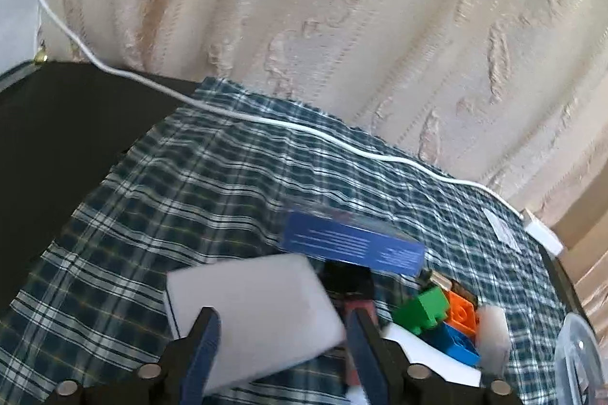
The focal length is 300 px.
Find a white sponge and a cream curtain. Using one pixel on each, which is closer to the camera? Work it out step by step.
White sponge: at (253, 306), depth: about 14.1 cm
Cream curtain: at (334, 23), depth: about 29.5 cm
Depths: 14.1 < 29.5
Closer: white sponge
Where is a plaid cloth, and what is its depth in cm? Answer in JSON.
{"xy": [210, 215], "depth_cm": 21.6}
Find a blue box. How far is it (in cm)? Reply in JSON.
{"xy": [354, 244], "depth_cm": 18.1}
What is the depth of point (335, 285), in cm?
19.6
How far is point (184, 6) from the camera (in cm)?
28.9
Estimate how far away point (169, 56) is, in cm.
34.8
